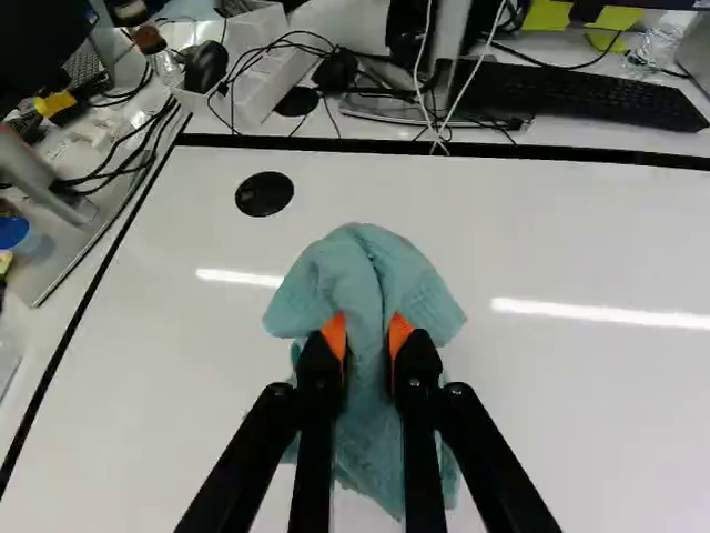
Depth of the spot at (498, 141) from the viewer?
0.432m
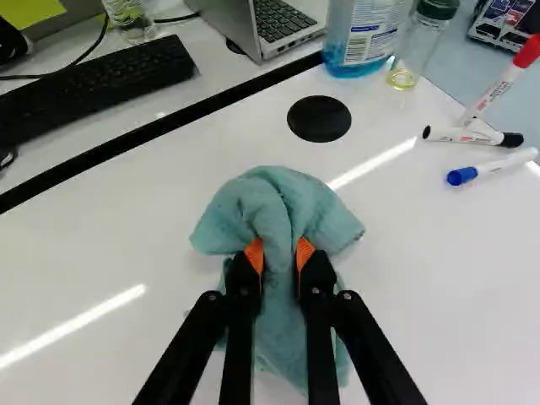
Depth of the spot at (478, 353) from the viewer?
0.170m
